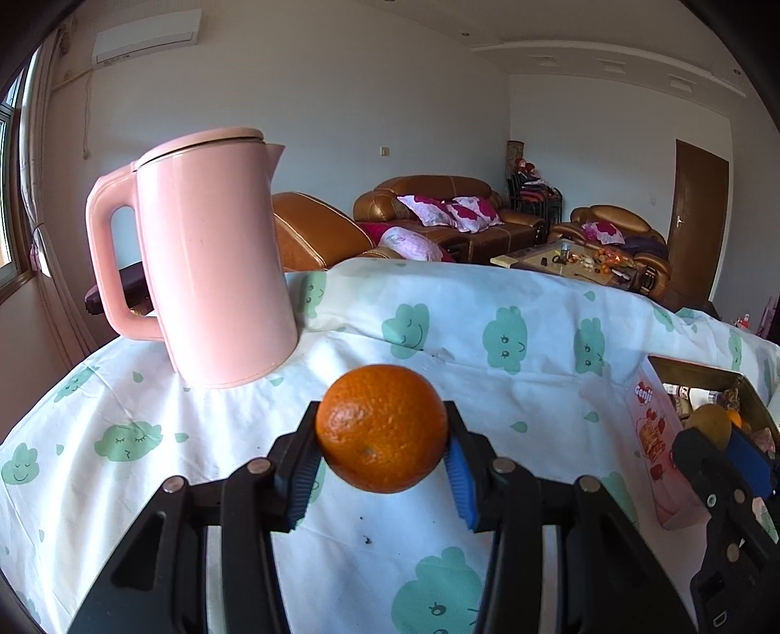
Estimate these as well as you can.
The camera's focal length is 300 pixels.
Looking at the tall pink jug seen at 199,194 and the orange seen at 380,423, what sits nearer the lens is the orange.
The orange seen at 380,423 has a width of 0.04 meters.
